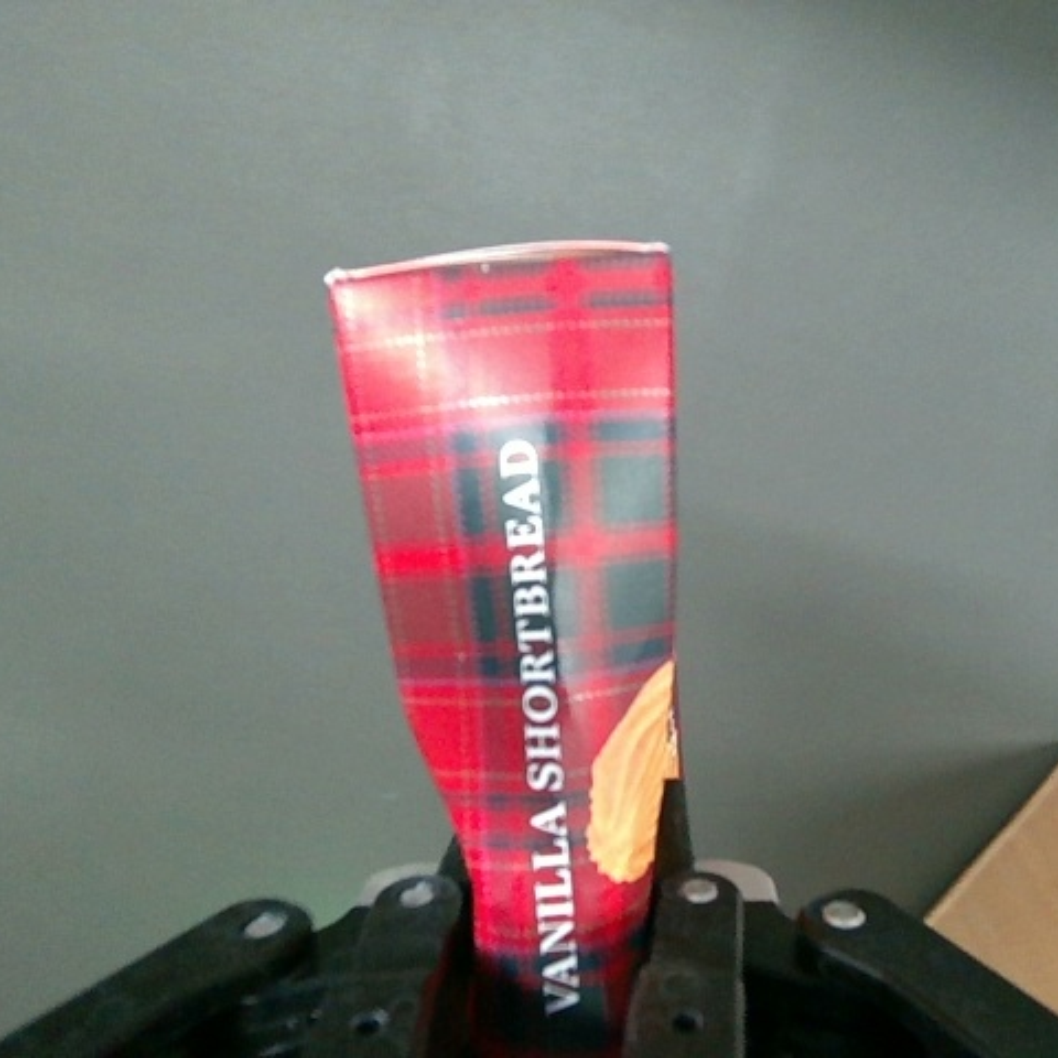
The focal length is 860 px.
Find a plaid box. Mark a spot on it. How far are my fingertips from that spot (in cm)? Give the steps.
Where the fingertips would meet: pixel (570, 814), depth: about 16.3 cm
Plaid box: pixel (483, 353), depth: about 8.8 cm
Forward = object depth - fingertip depth = 8.8 - 16.3 = -7.5 cm
Right of the fingertips: about -0.3 cm
Down from the fingertips: about -7.2 cm
Total distance = sqrt(forward^2 + right^2 + down^2) = sqrt((-7.5)^2 + (-0.3)^2 + (-7.2)^2) = 10.4 cm
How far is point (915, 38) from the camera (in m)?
0.51
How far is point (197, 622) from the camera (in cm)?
61.8
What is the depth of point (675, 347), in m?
0.56
